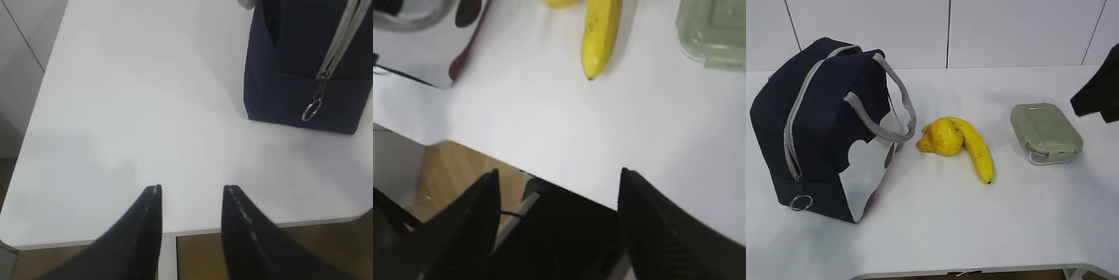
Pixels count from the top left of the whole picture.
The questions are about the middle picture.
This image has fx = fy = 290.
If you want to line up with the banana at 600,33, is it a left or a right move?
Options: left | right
right
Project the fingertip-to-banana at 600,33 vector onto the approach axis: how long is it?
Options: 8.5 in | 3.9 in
8.5 in
